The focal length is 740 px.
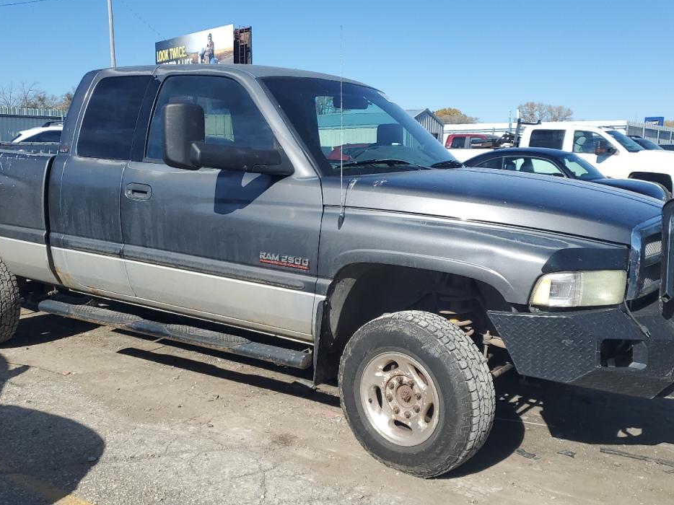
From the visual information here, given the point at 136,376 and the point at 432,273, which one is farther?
the point at 136,376

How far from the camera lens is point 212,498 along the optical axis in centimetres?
344

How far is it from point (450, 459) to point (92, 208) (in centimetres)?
285

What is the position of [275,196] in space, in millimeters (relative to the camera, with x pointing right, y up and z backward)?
(-341, 308, -4099)

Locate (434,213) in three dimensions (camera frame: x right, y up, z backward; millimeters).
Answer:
(475, 191, -3637)

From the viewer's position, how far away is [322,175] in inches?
159

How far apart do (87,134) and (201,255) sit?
1339mm

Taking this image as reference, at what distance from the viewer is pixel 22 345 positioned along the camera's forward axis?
5848 millimetres

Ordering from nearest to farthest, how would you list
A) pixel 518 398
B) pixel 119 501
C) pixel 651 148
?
1. pixel 119 501
2. pixel 518 398
3. pixel 651 148

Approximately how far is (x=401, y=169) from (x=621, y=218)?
1342mm

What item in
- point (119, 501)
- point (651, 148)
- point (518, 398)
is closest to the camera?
point (119, 501)

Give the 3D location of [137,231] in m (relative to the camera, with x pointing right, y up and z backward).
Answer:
(-1.26, 0.13, -4.67)

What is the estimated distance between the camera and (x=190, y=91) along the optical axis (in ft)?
15.3

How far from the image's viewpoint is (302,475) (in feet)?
12.2

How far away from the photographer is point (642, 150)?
52.9 feet

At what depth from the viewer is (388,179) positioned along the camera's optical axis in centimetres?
396

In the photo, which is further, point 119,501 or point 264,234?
point 264,234

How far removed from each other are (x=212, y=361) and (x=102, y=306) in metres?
0.91

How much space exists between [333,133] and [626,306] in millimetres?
1864

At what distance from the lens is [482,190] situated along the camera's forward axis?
3.78 metres

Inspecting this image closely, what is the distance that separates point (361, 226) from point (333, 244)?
190 millimetres

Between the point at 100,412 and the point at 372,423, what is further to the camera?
the point at 100,412

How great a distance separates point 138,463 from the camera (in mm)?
3773
